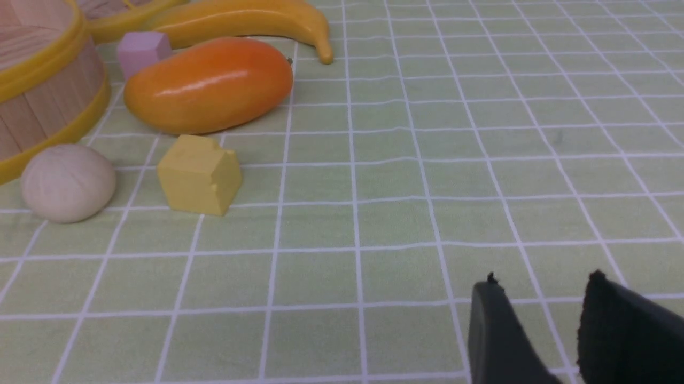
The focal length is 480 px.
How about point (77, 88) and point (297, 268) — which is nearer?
point (297, 268)

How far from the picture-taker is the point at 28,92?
31.8 cm

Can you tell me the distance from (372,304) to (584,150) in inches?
8.03

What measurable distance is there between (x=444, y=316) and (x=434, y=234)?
58mm

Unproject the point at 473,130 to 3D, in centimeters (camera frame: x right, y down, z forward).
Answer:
(9.2, -5.3, 36.8)

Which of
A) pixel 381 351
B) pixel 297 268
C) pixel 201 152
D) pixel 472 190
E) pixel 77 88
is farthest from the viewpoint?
pixel 77 88

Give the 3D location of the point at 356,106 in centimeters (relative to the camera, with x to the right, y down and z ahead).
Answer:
(0.4, -7.7, 39.5)

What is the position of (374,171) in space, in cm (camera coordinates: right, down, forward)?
(1.5, -2.0, 33.6)

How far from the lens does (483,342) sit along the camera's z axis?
0.09 meters

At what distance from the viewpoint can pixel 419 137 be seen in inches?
14.32

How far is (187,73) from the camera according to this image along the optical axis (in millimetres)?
341

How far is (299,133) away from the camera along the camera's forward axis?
37.0cm

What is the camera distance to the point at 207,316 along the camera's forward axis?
0.25 metres

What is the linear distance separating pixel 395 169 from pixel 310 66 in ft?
0.52

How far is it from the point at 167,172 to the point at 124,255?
54 millimetres

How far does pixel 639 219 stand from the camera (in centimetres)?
30.1

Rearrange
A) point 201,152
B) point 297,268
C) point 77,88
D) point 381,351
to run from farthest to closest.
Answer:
point 77,88
point 201,152
point 297,268
point 381,351

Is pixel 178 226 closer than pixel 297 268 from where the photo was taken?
No

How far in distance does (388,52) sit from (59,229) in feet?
1.02

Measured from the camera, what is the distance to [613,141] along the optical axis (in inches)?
14.07

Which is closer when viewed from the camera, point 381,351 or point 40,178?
point 381,351

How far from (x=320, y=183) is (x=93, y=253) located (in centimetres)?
14.3

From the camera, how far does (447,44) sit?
469mm
